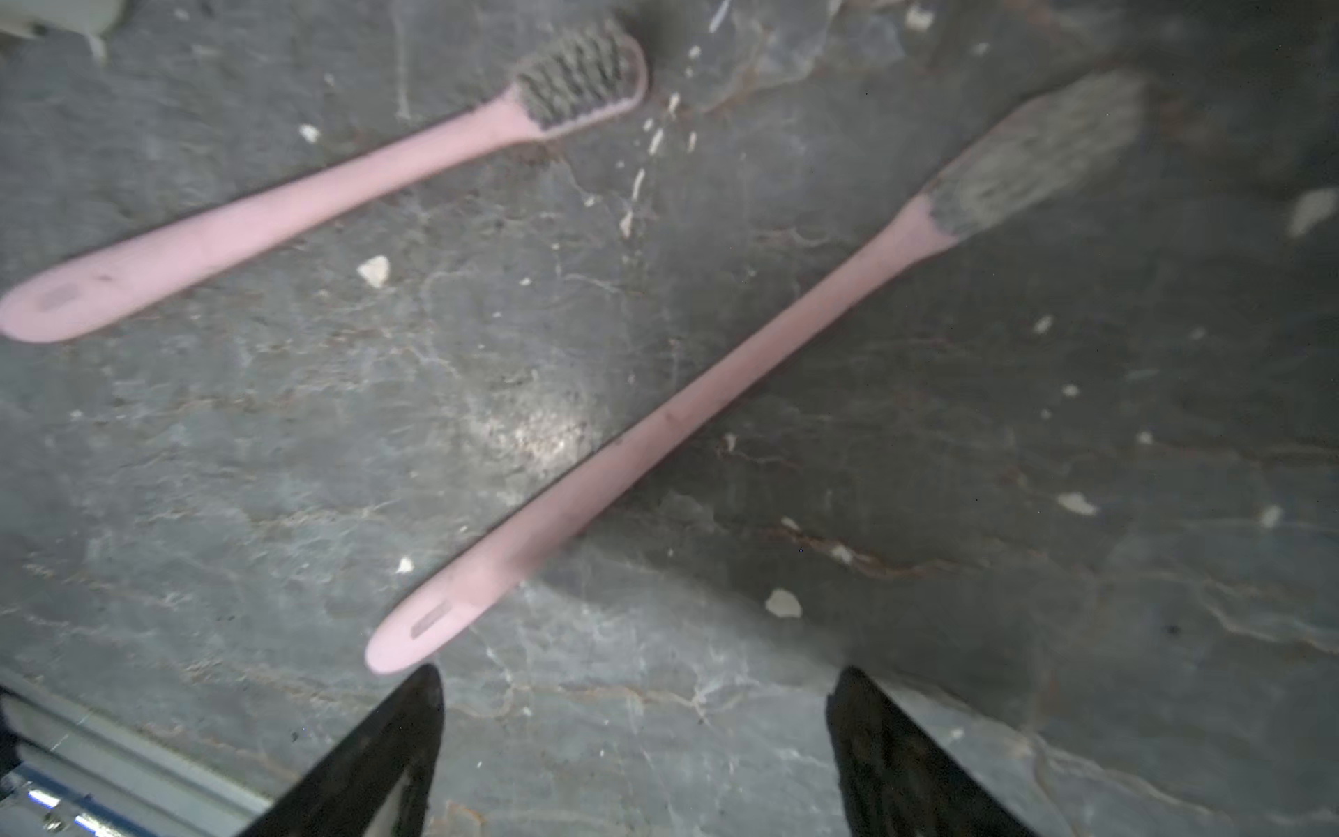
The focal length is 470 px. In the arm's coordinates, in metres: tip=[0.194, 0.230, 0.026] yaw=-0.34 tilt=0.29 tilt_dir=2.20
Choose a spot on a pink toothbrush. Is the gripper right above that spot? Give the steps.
Pink toothbrush: pixel (1071, 129)
Where the gripper would land: (665, 624)
Offset right in the image ≈ 0.059 m
Offset up in the image ≈ 0.094 m
Image right, in the arm's axes = (cos(yaw), sin(yaw)) = (cos(-0.34), sin(-0.34)) = (0.943, -0.333)
Image up, in the arm's axes = (-sin(yaw), cos(yaw)) = (0.333, 0.943)
Move = offset right * image right + offset up * image up = 0.059 * (0.943, -0.333) + 0.094 * (0.333, 0.943) = (0.087, 0.069) m
Goal = tip + move = (0.194, 0.230) + (0.087, 0.069) = (0.281, 0.299) m
Distance to move = sqrt(0.087^2 + 0.069^2) = 0.111 m
Lined up (within 0.02 m)? 0.111 >= 0.02, so no
